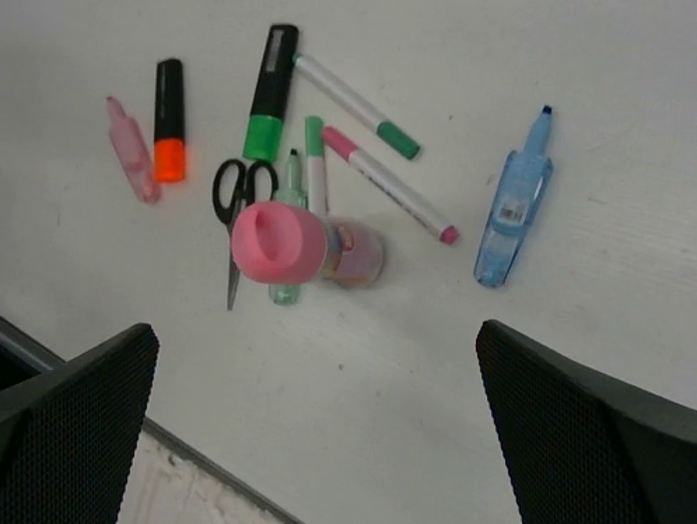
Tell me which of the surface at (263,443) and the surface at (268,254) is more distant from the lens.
The surface at (263,443) is the more distant one.
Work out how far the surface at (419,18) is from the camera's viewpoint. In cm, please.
Somewhere near 37.6 cm.
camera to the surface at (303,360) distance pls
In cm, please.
Maybe 39.7 cm.
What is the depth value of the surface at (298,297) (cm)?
Close to 40.1 cm.
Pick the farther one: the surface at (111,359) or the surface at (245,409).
The surface at (245,409), it's more distant.
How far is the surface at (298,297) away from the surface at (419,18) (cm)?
It's about 21.2 cm.
